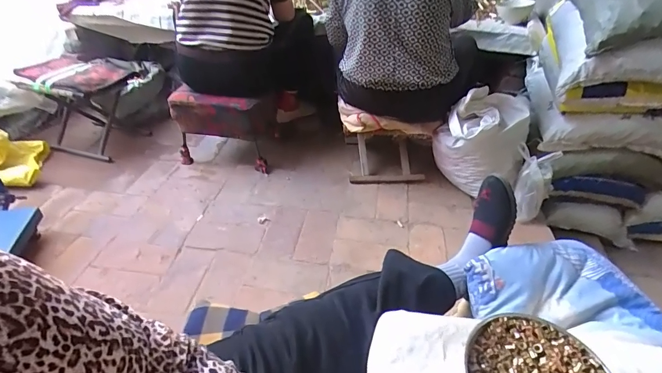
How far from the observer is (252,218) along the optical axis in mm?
1243

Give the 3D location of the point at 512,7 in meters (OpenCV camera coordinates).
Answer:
(0.864, -0.853, 1.763)

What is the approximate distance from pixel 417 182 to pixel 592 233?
696mm

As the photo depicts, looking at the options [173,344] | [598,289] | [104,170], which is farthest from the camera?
[104,170]

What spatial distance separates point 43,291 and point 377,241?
1010mm

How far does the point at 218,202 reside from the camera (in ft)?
4.293

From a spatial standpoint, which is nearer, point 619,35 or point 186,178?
point 619,35

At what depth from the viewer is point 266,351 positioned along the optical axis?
48.3 cm

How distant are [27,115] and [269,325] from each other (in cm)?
155.5

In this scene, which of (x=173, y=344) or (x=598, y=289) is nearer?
(x=173, y=344)

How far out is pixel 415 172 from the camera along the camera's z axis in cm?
149.0

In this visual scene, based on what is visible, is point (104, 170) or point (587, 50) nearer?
point (587, 50)

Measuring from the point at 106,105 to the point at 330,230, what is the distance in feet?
3.413

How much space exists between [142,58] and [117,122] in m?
0.335

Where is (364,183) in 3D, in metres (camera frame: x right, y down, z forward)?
(0.132, -0.010, 1.435)

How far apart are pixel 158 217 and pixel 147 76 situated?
2.161ft

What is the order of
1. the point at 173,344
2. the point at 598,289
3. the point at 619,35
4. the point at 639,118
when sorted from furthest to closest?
the point at 639,118 → the point at 619,35 → the point at 598,289 → the point at 173,344

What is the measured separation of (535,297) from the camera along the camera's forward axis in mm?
691

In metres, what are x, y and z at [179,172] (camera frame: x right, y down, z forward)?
(-0.594, -0.053, 1.447)

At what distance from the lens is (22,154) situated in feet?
4.502

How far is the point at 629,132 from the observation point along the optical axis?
1214mm

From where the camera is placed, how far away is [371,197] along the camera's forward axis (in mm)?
1373

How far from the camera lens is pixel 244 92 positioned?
1.394m
